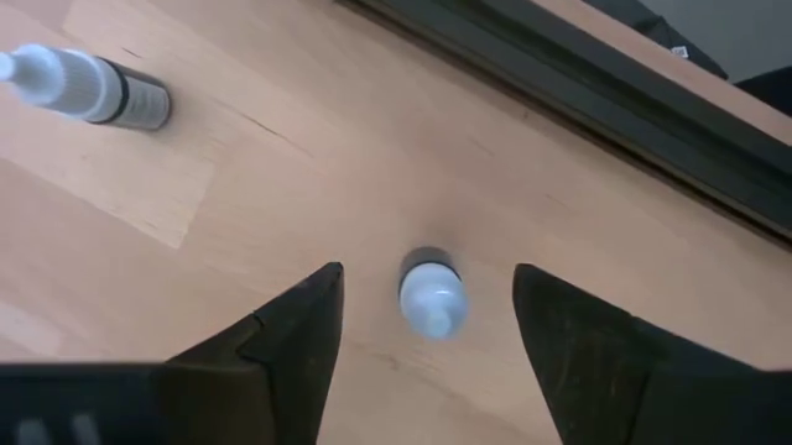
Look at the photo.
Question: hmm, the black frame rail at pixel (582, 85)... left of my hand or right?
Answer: Right.

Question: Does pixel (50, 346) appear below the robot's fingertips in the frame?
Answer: Yes.

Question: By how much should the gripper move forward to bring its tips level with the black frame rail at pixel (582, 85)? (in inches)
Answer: Approximately 1.1 inches.

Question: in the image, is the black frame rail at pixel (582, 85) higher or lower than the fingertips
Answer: Higher.

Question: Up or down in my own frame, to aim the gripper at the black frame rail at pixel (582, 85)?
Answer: Up.

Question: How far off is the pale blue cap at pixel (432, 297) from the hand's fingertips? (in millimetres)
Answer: Approximately 10 millimetres.

